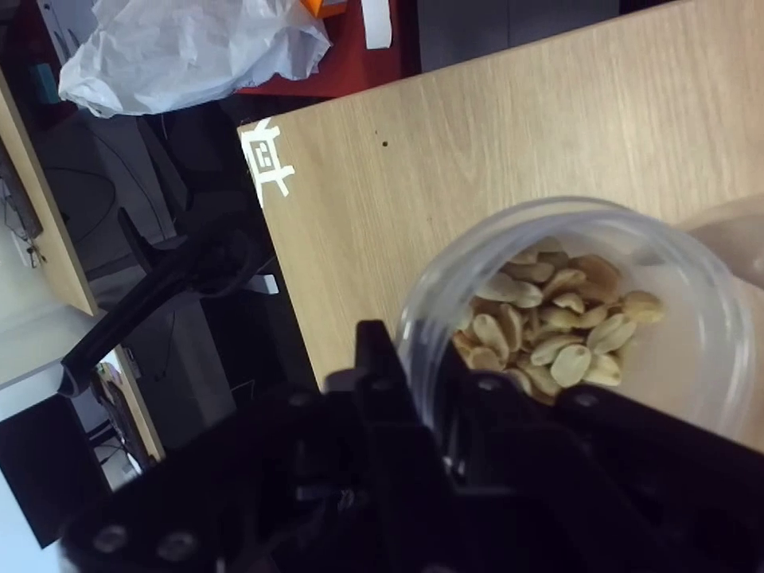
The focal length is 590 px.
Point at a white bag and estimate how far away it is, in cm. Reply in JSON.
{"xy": [174, 52], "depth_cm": 82.3}
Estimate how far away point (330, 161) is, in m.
0.684
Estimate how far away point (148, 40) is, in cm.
81.6
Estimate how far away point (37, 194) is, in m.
2.264
